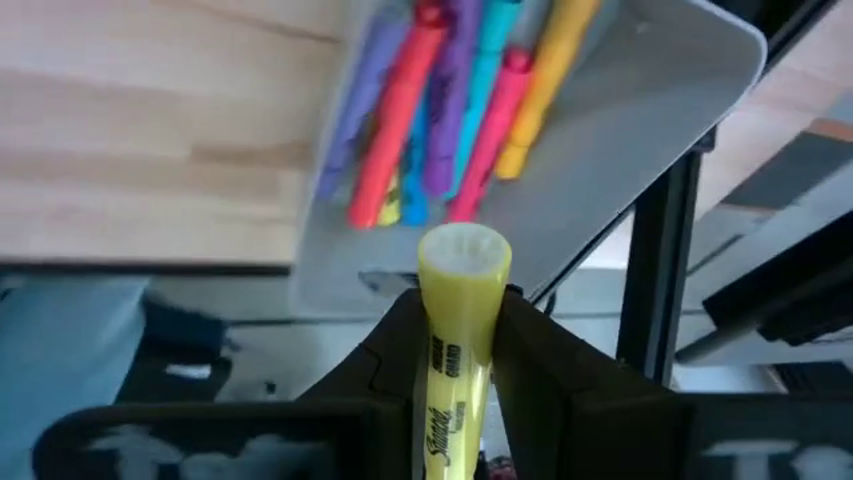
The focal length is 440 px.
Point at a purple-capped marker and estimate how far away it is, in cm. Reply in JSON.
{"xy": [448, 94], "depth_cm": 19.8}
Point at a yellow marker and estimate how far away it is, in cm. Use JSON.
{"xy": [567, 24], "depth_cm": 19.0}
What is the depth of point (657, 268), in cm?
21.5
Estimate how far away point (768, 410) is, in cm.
3.5
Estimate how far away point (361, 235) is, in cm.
26.5
